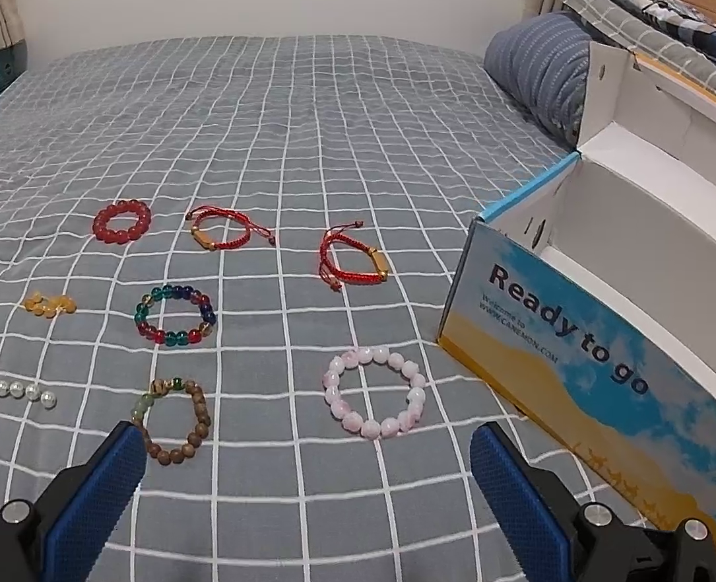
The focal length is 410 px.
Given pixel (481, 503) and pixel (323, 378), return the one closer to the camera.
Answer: pixel (481, 503)
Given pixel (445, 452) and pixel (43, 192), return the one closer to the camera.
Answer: pixel (445, 452)
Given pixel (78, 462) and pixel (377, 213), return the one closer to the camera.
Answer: pixel (78, 462)
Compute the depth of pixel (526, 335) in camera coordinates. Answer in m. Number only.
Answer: 0.245
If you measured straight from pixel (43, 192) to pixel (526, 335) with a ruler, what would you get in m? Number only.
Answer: 0.579
